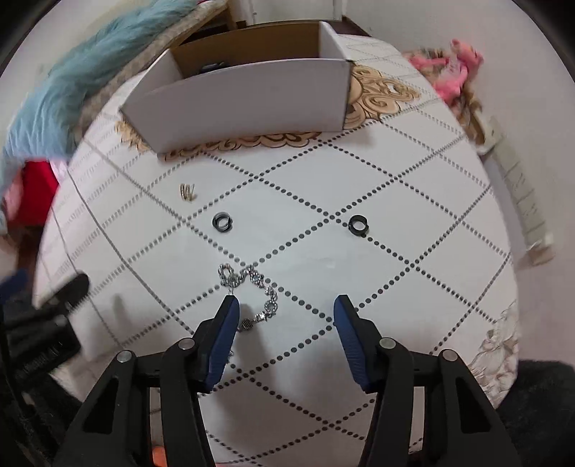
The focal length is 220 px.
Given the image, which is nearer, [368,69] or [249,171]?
[249,171]

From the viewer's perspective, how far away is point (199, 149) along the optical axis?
0.177 meters

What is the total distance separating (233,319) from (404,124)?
22.0 centimetres

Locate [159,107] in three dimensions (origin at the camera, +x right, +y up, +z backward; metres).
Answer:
(-0.097, 0.105, -0.127)

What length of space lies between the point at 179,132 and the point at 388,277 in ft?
0.646

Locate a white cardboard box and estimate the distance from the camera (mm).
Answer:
(244,97), 133 mm

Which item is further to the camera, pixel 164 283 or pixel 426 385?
pixel 164 283

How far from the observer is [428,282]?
124 mm

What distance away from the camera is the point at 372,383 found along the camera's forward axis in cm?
6.1

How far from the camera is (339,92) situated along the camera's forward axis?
12.8 cm

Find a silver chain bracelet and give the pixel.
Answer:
[271,307]

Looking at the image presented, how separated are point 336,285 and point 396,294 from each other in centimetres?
4.0

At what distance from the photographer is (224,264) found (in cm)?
14.1

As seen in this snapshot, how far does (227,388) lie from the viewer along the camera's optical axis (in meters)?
0.115

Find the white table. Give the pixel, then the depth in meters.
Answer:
(395,201), 0.145 meters

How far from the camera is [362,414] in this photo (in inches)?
4.02

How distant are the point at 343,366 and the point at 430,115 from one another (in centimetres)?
25.4

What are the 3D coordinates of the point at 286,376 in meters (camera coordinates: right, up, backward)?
(0.000, -0.079, -0.115)

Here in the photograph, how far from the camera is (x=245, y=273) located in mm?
138

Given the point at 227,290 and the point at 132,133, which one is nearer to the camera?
the point at 227,290
